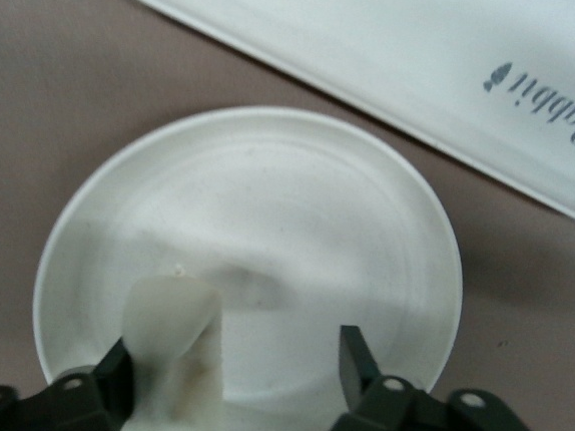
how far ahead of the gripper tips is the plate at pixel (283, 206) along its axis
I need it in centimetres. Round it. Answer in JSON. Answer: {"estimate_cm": 3}
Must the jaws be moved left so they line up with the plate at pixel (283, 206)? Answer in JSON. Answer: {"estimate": false}
